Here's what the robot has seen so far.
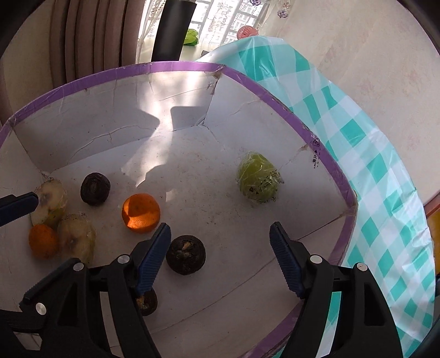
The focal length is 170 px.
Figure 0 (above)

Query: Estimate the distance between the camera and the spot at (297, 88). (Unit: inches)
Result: 10.2 inches
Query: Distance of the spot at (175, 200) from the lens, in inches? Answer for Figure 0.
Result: 7.9 inches
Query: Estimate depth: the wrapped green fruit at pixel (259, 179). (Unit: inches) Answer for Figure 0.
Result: 7.6 inches
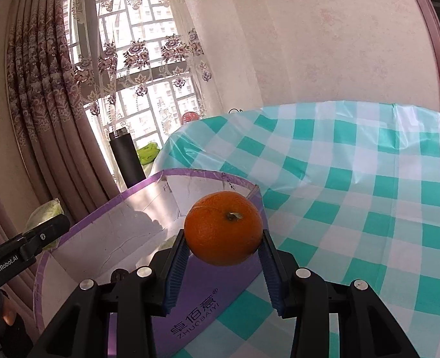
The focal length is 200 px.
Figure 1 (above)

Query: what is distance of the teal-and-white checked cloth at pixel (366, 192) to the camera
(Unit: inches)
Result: 12.9 inches
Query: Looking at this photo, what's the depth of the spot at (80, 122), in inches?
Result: 25.3 inches
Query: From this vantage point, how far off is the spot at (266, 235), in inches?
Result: 4.3 inches
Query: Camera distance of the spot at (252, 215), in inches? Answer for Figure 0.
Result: 8.7 inches
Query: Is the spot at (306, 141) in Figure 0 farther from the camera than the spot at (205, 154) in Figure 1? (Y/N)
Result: N
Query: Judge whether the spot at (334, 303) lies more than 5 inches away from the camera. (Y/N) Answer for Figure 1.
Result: N
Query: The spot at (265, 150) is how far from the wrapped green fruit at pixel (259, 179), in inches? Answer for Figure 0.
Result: 1.8 inches
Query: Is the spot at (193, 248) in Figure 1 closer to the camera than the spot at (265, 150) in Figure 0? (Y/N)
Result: Y
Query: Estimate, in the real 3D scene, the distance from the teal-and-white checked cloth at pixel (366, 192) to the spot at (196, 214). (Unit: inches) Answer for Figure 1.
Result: 15.2 inches
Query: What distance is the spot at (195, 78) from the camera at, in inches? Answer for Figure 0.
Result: 7.9 inches
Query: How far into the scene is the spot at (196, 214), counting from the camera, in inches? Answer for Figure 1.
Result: 4.2 inches
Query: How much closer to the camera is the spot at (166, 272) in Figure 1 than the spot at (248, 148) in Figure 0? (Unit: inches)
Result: 6.2 inches
